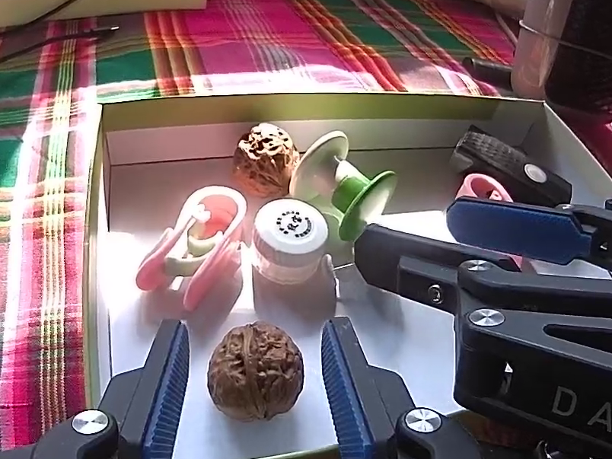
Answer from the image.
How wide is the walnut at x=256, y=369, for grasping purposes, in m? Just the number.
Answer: 0.027
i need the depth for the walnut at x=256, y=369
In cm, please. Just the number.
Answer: 12.3
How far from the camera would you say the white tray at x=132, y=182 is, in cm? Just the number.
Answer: 20.1
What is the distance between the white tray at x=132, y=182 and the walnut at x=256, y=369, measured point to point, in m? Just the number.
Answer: 0.110
